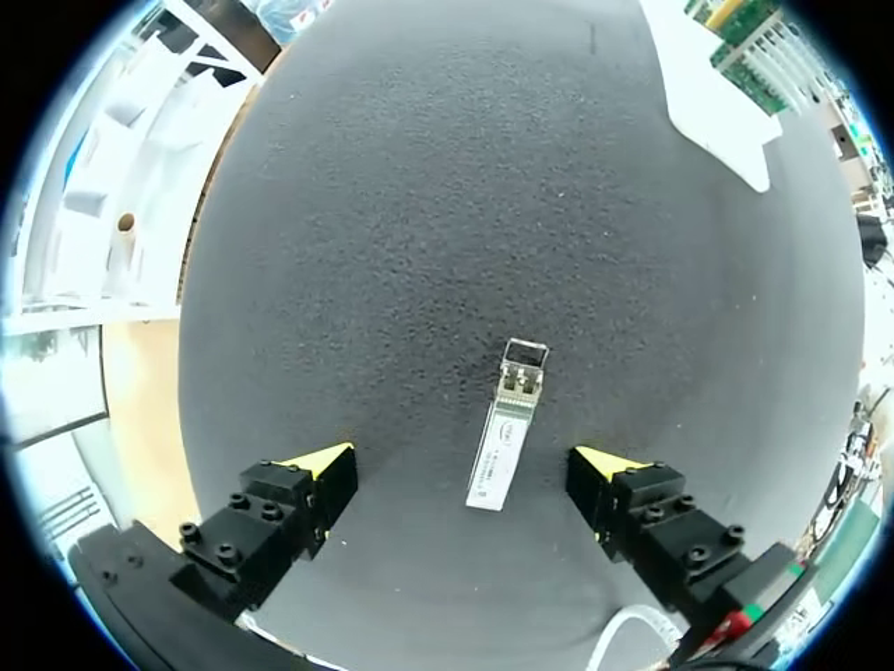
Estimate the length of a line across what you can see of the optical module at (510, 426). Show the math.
Actual size ≈ 1.5 cm
Endpoints: (486, 420), (527, 431)
Apparent size = √((527 − 486)² + (431 − 420)²) = 42 px
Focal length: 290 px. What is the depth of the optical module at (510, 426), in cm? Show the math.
Distance = focal length × actual size ÷ apparent size = 290 × 1.5 ÷ 42 = 10.4 cm
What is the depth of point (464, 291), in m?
0.102
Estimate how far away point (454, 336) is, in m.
0.103
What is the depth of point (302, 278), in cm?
10.4
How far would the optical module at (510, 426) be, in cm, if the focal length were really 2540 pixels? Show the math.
Distance = focal length × actual size ÷ apparent size = 2540 × 1.5 ÷ 42 = 90.7 cm
